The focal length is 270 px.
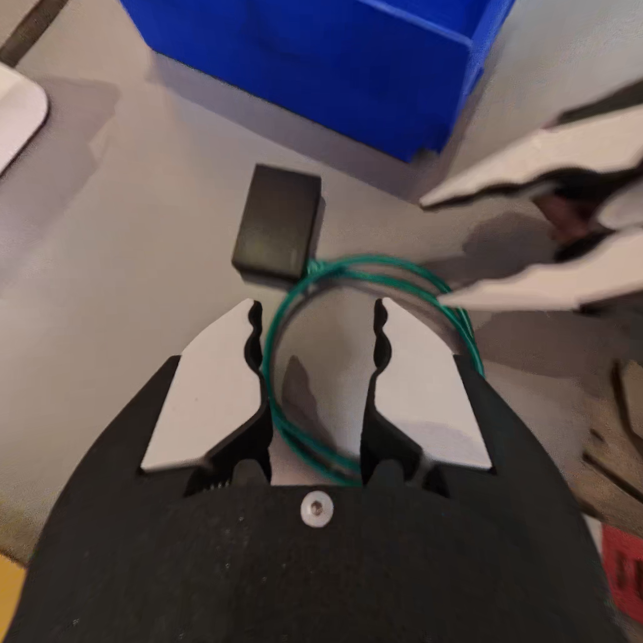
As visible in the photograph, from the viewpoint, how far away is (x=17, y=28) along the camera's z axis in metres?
0.252

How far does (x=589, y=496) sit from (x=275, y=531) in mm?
308

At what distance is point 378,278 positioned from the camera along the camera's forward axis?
0.206 m

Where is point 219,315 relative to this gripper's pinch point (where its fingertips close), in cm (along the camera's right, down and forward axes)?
(-8.1, 0.5, 7.6)

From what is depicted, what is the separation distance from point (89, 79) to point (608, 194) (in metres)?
0.409

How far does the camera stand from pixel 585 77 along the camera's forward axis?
0.260 m

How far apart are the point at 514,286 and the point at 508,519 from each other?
5.01 inches

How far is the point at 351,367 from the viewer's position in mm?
216

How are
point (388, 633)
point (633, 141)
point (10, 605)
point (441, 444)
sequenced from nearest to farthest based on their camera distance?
point (388, 633), point (441, 444), point (633, 141), point (10, 605)

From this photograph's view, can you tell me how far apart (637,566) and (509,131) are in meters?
0.363

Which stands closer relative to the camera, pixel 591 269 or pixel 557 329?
pixel 591 269

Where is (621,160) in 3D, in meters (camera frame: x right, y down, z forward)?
(0.138, -0.074, 0.124)

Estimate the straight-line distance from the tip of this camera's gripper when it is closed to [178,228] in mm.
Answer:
163

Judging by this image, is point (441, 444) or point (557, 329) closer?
point (441, 444)

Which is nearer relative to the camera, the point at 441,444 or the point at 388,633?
the point at 388,633

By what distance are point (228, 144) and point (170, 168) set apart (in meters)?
0.054

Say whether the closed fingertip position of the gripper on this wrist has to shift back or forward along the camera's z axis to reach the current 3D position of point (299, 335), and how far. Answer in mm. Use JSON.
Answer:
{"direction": "forward", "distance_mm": 76}

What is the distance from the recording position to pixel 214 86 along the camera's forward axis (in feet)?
0.817

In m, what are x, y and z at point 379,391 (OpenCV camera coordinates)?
(0.017, 0.020, 0.077)

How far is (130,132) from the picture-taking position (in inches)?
9.46

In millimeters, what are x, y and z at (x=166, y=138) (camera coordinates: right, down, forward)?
(-138, -163, 241)

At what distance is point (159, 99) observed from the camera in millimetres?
246

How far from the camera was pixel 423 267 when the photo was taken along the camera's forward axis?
0.229 meters

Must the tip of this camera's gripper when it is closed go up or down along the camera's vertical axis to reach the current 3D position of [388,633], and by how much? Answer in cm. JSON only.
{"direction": "down", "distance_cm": 5.3}

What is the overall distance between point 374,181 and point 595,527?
322mm

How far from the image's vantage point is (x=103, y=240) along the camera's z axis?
0.226 meters

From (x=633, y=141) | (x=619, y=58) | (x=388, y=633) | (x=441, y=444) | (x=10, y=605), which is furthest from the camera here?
(x=619, y=58)
